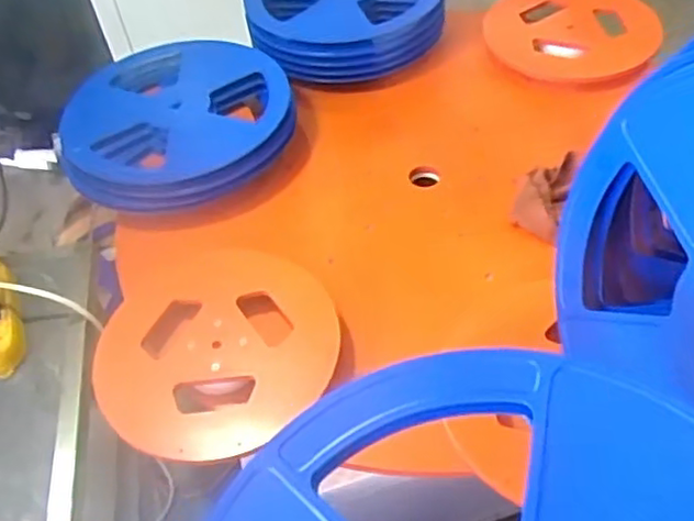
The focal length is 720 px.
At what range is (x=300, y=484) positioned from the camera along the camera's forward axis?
1.232 ft

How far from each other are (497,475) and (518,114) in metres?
0.632

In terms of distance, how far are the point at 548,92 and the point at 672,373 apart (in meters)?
0.704

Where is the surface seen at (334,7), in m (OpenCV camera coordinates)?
(-0.020, -0.408, 1.160)

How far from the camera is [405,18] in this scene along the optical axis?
112.0 centimetres

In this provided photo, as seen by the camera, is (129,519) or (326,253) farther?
(129,519)

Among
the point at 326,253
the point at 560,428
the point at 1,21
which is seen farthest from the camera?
the point at 1,21

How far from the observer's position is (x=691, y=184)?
0.456 metres

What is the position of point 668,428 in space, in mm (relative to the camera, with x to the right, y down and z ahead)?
(163, 85, 365)

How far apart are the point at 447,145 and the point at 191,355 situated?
499 millimetres

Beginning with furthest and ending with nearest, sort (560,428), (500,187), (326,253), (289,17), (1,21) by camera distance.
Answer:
(1,21)
(289,17)
(500,187)
(326,253)
(560,428)

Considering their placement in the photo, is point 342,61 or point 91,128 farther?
point 342,61

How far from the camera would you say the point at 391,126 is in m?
1.084

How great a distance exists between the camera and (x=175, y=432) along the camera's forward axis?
0.733 m

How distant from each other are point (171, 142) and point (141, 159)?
0.051 m

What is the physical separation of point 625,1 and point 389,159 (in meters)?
0.506

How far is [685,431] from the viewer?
364 millimetres

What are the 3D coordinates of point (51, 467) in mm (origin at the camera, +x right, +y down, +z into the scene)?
(-344, 241, 837)

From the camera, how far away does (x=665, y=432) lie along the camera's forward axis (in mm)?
364

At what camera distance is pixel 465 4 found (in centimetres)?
153.5

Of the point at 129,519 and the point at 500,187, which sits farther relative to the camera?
the point at 129,519

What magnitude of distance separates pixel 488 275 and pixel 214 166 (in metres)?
0.395

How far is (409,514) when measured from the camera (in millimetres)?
1007
